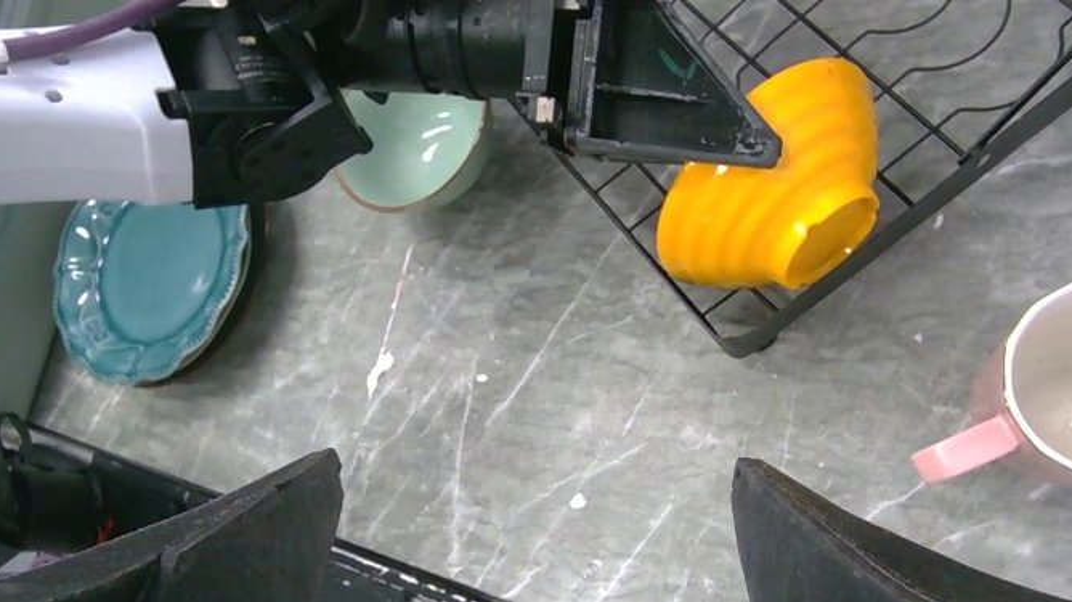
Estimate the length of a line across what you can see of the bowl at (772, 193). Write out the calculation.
True span ≈ 8.6 cm
Edge pixels: (679, 174), (877, 174)
Span in the image = 877 − 679 = 198 px
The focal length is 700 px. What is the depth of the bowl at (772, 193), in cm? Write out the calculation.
Distance = focal length × true span ÷ span in the image = 700 × 8.6 ÷ 198 = 30.4 cm
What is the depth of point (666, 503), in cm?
41.7
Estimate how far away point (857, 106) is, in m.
0.30
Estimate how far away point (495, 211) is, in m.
0.49
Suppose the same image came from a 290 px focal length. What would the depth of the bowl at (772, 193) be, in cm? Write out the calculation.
Distance = focal length × true span ÷ span in the image = 290 × 8.6 ÷ 198 = 12.6 cm
